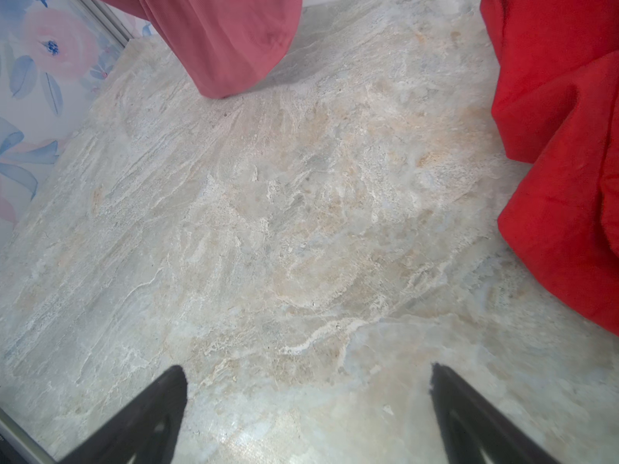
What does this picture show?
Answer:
It shows a marbled grey-beige surface with a bright red cloth on the right, a dusky pink-red fabric at the top, and dark gripper fingers at the bottom edge.
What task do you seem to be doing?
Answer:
Probably handling or folding cloth, though no fabric is between the gripper fingers right now.
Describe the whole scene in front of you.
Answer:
A pale, stone-patterned surface in grey and beige fills most of the view. A bright red cloth lies bunched at the right edge, and a dusky pink-red piece of fabric reaches in from the top. A light panel with a blue and pink floral pattern is at the upper left, and two dark, blurry gripper fingers show at the bottom.
Camera-to-pixel column 473, row 78 range (millimetres)? Roughly is fine. Reply in plain English.
Answer:
Depth: 302 mm.
Pixel column 4, row 17 further away than the red cloth @ column 601, row 161?
Answer:
Yes.
Not the pixel distance, the real one: how far is pixel column 473, row 78 from the red cloth @ column 601, row 161 (millimetres)? Roughly is fine. Reply in plain English.
Answer:
Looks like 166 mm.
